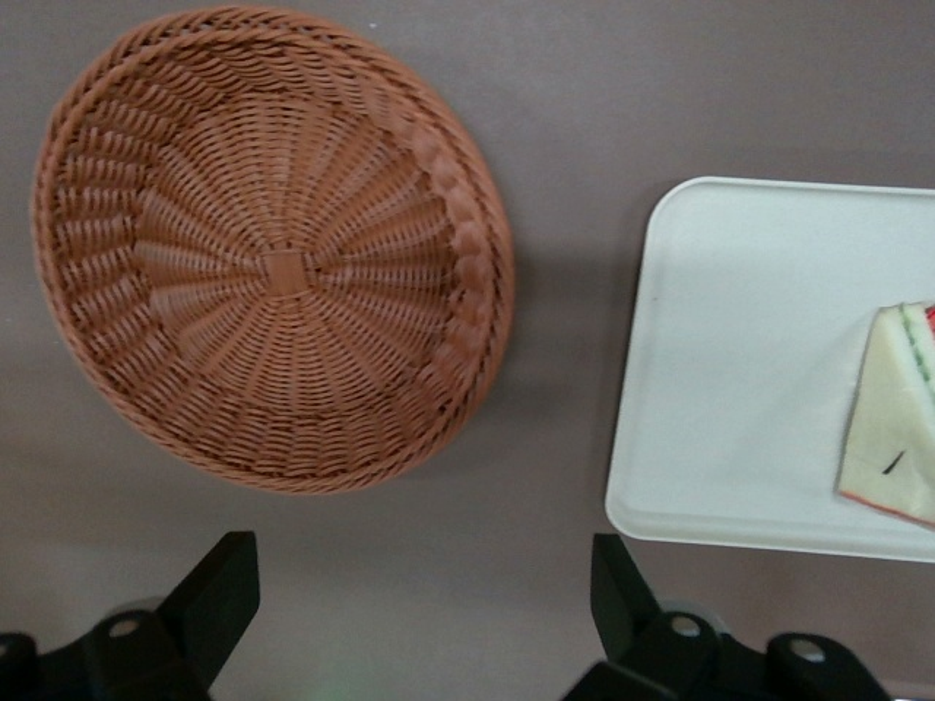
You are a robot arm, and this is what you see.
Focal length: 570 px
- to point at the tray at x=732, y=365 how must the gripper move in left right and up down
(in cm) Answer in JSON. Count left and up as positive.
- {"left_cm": -19.4, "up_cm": 0.9}
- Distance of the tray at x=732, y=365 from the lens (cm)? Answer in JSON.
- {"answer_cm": 38.9}
